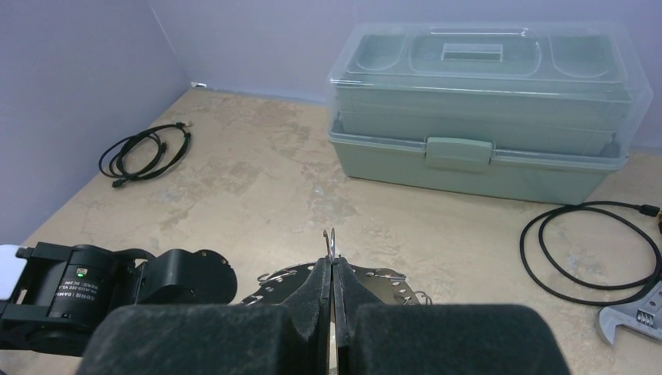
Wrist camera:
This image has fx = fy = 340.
What's the distance from my viewpoint to pixel x=527, y=126? No need to be exact. Reply in plain English.
Approximately 45 cm.
What's the distance from my viewpoint to pixel x=435, y=186? No need to be exact. Reply in plain English.
Approximately 59 cm.
What's the distance from my viewpoint to pixel x=506, y=37? No need to be exact. Reply in plain English.
Approximately 50 cm.
